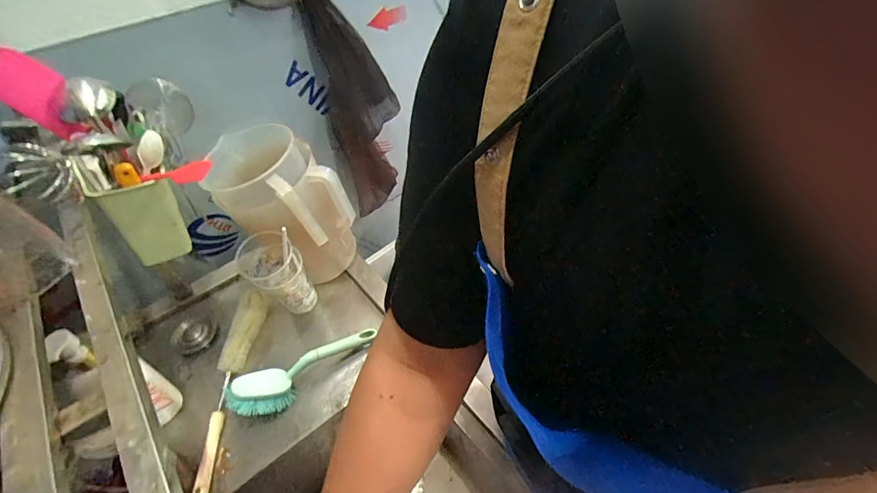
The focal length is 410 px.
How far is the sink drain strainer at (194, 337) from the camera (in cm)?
80.1
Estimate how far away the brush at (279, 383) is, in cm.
70.2
